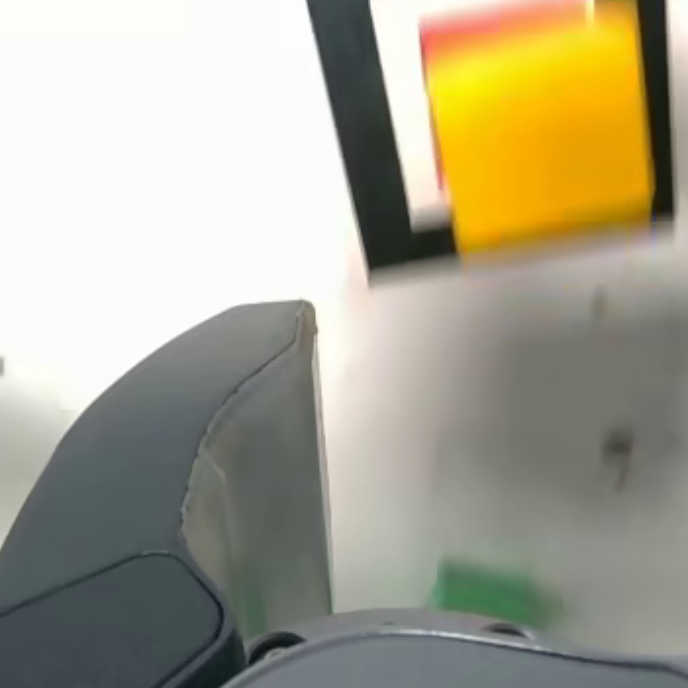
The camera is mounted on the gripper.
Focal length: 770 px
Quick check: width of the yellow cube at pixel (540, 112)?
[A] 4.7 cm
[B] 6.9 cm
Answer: [A] 4.7 cm
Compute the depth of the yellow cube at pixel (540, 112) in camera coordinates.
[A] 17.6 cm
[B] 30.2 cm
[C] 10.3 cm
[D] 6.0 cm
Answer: [A] 17.6 cm
